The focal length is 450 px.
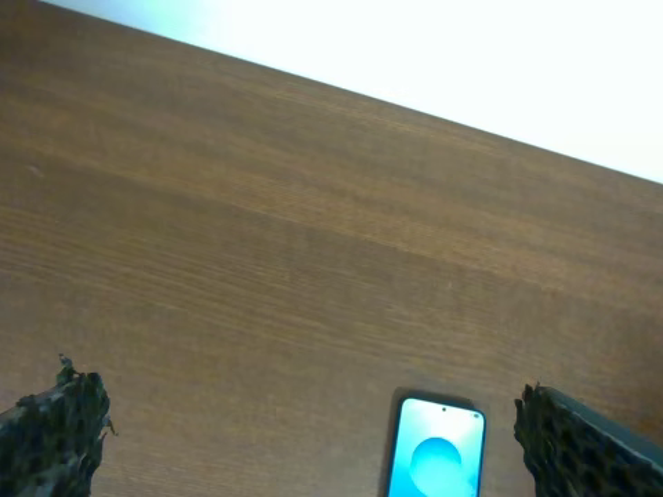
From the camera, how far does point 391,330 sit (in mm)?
398

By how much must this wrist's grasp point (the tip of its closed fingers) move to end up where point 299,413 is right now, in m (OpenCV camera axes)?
(-0.024, 0.101, 0.271)

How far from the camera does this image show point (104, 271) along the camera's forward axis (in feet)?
1.207

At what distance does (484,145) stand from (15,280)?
44.8cm

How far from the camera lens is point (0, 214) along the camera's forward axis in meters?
0.365

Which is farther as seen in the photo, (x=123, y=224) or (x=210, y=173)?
(x=210, y=173)

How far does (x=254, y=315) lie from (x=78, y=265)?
15.2 cm

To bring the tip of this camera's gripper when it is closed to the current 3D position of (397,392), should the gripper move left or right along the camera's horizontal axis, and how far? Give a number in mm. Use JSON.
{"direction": "right", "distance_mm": 59}

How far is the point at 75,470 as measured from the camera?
0.083 m

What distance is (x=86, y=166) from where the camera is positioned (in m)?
0.388

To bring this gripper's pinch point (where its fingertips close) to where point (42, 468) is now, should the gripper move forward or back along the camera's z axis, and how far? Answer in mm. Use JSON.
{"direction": "back", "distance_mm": 21}

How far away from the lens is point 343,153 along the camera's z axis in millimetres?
435

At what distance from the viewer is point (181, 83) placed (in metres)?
0.425

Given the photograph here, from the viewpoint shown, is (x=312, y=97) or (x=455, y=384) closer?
(x=455, y=384)

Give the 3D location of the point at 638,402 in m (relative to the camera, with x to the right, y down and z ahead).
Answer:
(0.287, 0.144, 0.421)

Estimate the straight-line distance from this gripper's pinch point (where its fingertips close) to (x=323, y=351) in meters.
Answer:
0.293

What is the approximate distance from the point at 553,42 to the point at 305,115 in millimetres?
218

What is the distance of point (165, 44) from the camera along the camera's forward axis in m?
0.432

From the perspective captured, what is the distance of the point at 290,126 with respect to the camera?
43.3cm

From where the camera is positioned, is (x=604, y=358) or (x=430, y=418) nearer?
(x=430, y=418)

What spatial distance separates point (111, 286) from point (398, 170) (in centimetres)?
28.0

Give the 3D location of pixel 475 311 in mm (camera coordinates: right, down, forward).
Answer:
(133, 58, 416)

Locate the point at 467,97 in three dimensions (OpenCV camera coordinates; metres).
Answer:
(0.128, -0.143, 0.426)

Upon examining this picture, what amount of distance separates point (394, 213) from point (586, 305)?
0.208 metres

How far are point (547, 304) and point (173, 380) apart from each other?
0.346 m
